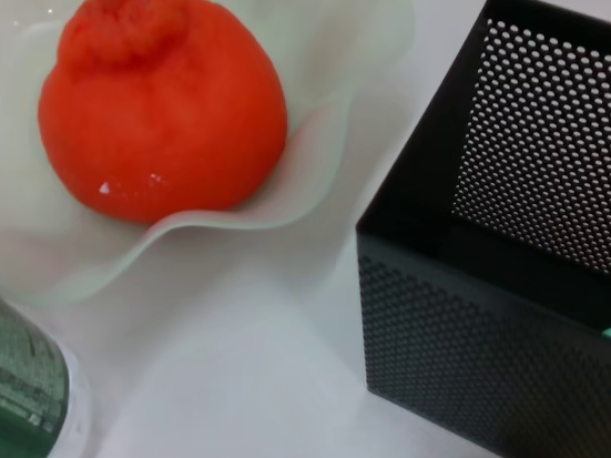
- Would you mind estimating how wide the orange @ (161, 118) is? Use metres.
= 0.080
